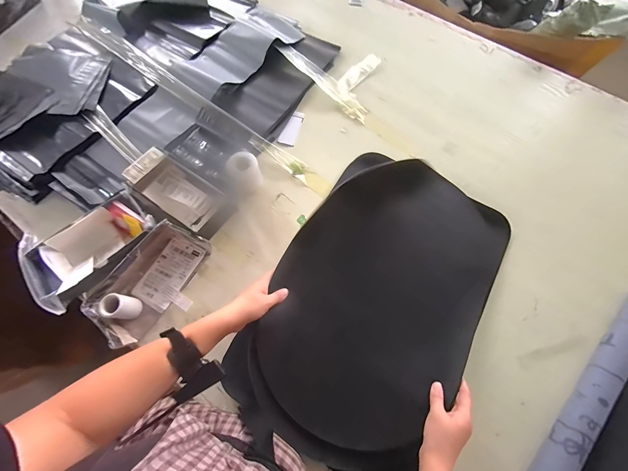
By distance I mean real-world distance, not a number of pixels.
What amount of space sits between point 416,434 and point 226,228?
513 mm

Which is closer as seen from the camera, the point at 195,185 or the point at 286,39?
the point at 195,185

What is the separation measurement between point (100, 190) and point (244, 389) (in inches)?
21.12

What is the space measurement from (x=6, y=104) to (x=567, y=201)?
136.9 centimetres

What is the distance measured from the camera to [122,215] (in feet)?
1.823

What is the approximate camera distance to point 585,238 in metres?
0.559

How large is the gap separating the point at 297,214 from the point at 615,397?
0.650 meters

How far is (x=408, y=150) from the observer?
26.34 inches

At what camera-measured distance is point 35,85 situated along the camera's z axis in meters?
0.692

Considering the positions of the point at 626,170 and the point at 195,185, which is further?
the point at 626,170

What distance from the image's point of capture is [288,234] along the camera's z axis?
0.587 m

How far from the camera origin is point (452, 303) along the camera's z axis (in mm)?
636

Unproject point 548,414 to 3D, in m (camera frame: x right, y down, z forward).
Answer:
(0.409, 0.312, 0.466)

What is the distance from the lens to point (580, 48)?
0.889 m

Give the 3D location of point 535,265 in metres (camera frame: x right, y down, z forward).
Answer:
(0.460, 0.062, 0.554)

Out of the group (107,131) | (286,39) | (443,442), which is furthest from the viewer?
(286,39)

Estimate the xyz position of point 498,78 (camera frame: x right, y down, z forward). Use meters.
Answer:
(0.518, -0.441, 0.752)

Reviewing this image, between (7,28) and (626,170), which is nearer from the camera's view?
(626,170)

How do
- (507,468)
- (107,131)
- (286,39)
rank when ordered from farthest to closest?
1. (286,39)
2. (107,131)
3. (507,468)

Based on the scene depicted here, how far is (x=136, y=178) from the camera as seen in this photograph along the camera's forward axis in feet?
1.845

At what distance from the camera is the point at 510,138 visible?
0.684 metres

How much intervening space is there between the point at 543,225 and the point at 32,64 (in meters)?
1.369

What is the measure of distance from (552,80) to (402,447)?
100.3 cm
